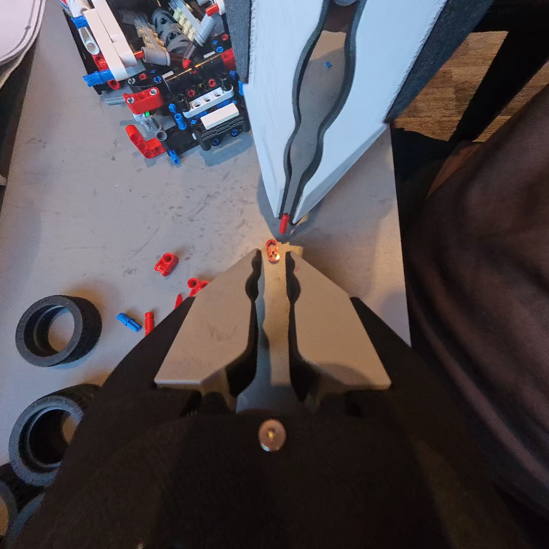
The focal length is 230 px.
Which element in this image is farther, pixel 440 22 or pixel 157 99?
pixel 157 99

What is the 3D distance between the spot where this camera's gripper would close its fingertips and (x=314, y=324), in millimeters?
79

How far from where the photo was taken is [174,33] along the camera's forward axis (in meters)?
0.16

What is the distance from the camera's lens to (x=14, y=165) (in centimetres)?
18.1

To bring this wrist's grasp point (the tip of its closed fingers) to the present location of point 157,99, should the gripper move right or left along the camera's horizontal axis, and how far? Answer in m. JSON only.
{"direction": "left", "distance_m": 0.080}

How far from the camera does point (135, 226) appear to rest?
16.6cm

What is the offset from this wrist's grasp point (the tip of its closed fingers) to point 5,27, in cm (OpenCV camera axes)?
(-24.4, -21.0, 5.7)

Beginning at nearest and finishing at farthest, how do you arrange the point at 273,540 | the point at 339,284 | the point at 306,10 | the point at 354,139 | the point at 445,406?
1. the point at 273,540
2. the point at 445,406
3. the point at 306,10
4. the point at 354,139
5. the point at 339,284

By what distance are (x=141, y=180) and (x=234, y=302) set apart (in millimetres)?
143

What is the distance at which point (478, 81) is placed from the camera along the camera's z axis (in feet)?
3.24

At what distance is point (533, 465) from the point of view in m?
0.13

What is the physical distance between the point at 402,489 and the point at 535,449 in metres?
0.16

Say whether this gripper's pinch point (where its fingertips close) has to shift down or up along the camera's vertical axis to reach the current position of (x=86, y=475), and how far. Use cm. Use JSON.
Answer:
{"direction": "down", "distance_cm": 5.6}

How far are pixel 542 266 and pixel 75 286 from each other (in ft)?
0.92

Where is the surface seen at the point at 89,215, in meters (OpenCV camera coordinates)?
(-0.136, -0.043, 0.169)

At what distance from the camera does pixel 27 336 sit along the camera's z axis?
140mm

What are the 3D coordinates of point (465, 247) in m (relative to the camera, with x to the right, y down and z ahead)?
(0.133, -0.019, 0.160)

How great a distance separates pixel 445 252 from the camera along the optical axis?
0.571 feet

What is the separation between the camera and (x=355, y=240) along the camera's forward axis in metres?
0.16

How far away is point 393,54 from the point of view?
82 mm

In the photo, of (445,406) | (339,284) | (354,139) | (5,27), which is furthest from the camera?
(5,27)

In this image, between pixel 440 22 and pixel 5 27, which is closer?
pixel 440 22

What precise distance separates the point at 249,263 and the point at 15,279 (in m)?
0.17

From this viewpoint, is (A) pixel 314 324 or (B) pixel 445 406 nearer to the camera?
(B) pixel 445 406

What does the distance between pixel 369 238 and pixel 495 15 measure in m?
0.23

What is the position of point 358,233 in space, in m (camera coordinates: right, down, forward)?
(0.058, -0.028, 0.158)

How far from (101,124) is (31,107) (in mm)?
65
